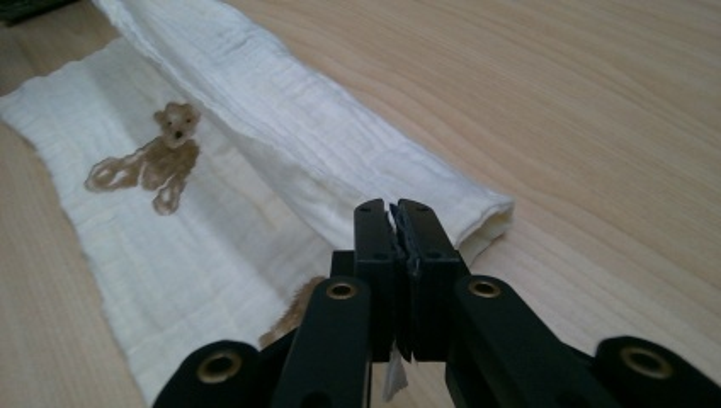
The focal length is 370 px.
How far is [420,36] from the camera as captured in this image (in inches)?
10.12

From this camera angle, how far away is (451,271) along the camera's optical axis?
74mm

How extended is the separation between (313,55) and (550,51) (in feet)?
0.512

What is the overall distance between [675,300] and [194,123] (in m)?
0.256

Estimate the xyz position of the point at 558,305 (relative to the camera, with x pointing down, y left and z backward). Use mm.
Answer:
(41, -81, -149)

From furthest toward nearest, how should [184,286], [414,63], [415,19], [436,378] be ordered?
[415,19] > [414,63] > [184,286] > [436,378]

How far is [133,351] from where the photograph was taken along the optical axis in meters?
0.150

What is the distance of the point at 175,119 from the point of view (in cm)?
22.8

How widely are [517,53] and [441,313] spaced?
8.70 inches

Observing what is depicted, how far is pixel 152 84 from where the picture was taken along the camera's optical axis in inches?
9.88

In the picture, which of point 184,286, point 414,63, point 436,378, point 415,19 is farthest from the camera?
point 415,19

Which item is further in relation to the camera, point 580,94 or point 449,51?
point 449,51

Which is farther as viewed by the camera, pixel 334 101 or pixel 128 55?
pixel 128 55

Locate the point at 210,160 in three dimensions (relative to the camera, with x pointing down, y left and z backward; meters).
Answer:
(-0.024, 0.083, -0.206)

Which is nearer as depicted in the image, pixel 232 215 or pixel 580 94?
pixel 232 215

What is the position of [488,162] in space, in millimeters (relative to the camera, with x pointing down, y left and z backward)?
(-21, -67, -191)

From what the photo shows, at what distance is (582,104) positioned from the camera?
8.29 inches

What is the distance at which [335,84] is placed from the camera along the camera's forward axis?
0.717ft

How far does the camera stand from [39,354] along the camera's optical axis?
0.500 ft

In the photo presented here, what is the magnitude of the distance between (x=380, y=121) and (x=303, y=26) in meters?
0.128

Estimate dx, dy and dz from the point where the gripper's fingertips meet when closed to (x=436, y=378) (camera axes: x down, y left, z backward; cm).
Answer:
(5.8, -2.0, -2.4)

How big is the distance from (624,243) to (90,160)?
0.925 ft

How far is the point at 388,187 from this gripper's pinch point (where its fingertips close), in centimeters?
6.4

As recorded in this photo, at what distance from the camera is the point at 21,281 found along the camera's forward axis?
0.566 feet

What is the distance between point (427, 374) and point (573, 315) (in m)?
0.064

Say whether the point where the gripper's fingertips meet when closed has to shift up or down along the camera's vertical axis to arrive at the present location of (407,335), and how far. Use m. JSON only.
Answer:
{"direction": "down", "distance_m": 0.022}

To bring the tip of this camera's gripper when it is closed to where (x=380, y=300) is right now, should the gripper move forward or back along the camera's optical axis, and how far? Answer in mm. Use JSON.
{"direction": "back", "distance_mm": 36}
